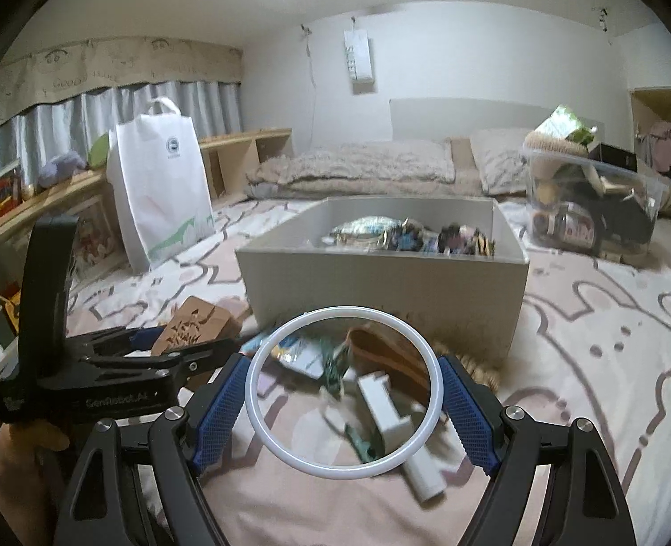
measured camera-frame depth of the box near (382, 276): 24 centimeters.
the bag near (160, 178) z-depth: 54 centimeters.
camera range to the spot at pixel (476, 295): 21 centimeters.
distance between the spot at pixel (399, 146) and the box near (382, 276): 97 centimeters.
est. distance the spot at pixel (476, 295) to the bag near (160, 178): 68 centimeters.
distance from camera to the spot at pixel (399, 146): 103 centimeters.
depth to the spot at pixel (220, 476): 16 centimeters.
